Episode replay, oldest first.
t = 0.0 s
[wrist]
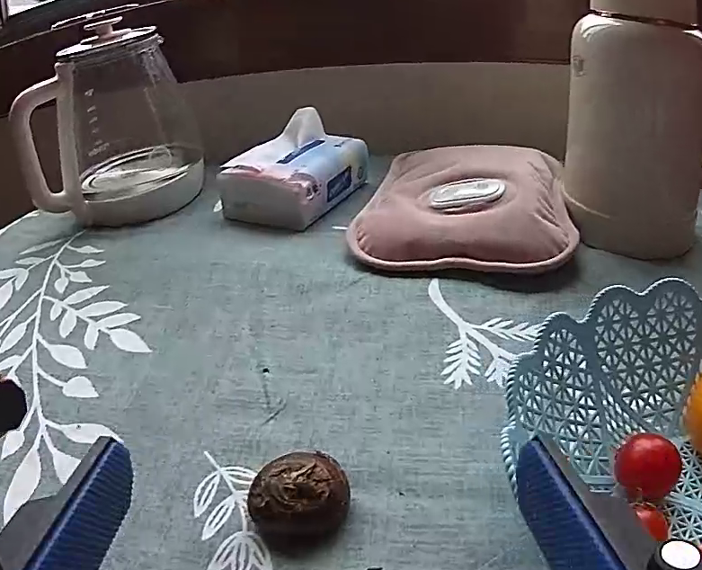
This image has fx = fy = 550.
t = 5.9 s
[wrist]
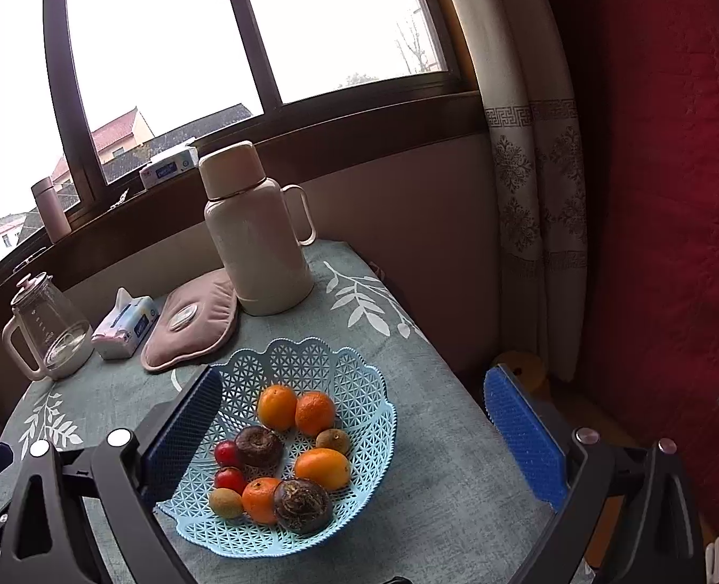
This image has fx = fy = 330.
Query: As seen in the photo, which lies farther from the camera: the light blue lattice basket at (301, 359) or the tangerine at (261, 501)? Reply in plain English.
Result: Of the light blue lattice basket at (301, 359) and the tangerine at (261, 501), the one sitting further away is the light blue lattice basket.
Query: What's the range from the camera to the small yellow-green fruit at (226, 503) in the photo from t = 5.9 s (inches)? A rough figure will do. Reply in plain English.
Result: As far as I can tell, the small yellow-green fruit at (226, 503) in the photo from t = 5.9 s is 8 inches from the camera.
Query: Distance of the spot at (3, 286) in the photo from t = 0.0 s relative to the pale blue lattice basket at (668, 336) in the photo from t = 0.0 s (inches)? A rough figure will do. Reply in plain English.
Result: The segment joining the pale blue lattice basket at (668, 336) in the photo from t = 0.0 s and the spot at (3, 286) in the photo from t = 0.0 s has a length of 19 inches.
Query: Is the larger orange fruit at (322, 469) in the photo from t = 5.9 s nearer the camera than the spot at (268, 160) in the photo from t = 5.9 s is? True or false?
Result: True.
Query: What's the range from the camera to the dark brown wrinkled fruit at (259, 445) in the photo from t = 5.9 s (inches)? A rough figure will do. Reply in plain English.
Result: The distance from the camera to the dark brown wrinkled fruit at (259, 445) in the photo from t = 5.9 s is 10 inches.
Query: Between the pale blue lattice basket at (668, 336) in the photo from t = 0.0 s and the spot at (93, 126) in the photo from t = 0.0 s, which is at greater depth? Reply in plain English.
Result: Between the pale blue lattice basket at (668, 336) in the photo from t = 0.0 s and the spot at (93, 126) in the photo from t = 0.0 s, the more distant from the lens is the spot at (93, 126) in the photo from t = 0.0 s.
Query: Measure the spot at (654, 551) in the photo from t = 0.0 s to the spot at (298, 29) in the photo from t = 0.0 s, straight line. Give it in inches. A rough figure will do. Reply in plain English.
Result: In the real scene, the spot at (654, 551) in the photo from t = 0.0 s and the spot at (298, 29) in the photo from t = 0.0 s are separated by 26 inches, point to point.
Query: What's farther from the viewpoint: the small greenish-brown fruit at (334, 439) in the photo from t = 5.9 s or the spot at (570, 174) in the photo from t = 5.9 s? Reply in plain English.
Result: Of the two, the small greenish-brown fruit at (334, 439) in the photo from t = 5.9 s and the spot at (570, 174) in the photo from t = 5.9 s, the farther is the spot at (570, 174) in the photo from t = 5.9 s.
